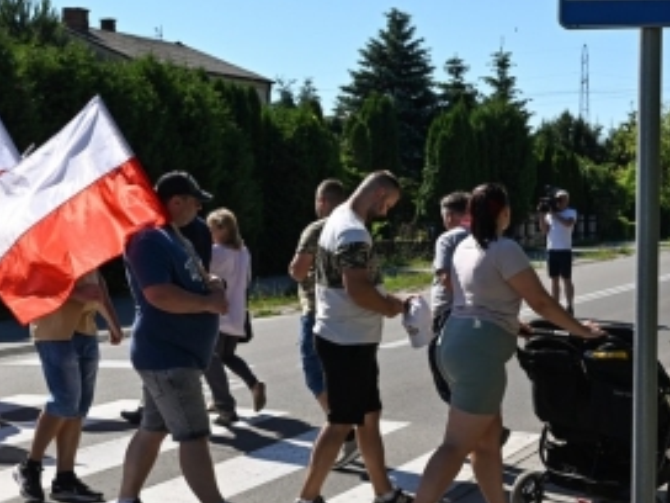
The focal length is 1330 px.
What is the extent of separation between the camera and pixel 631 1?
438 cm

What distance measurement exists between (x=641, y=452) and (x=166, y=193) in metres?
3.50

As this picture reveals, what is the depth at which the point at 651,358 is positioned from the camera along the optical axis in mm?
4493

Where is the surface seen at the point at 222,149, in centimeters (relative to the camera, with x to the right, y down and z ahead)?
(-235, -216, 2804)

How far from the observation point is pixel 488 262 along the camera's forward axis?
649 cm

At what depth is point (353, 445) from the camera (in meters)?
8.99

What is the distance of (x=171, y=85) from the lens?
27.0 meters

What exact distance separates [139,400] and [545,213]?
8758 millimetres

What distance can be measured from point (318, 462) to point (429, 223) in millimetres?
38638

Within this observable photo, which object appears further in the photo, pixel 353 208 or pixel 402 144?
pixel 402 144

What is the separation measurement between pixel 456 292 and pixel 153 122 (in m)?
19.8

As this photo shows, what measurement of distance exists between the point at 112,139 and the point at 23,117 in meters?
15.9

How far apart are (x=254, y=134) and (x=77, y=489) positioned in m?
24.9

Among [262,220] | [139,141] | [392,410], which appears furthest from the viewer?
[262,220]

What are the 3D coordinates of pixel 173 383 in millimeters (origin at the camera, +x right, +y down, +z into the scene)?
(-833, 681, 6954)

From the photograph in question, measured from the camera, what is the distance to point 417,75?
65.1 metres

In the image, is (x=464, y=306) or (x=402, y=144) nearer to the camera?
(x=464, y=306)

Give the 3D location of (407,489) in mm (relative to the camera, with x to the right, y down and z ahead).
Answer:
(460, 1496, 8423)

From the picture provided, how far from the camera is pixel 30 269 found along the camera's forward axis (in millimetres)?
7514

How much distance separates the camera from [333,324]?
24.1 feet

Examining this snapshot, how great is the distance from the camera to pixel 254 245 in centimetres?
3157

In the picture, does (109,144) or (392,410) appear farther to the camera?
(392,410)

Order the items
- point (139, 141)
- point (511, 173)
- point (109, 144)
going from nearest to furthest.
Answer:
point (109, 144) → point (139, 141) → point (511, 173)
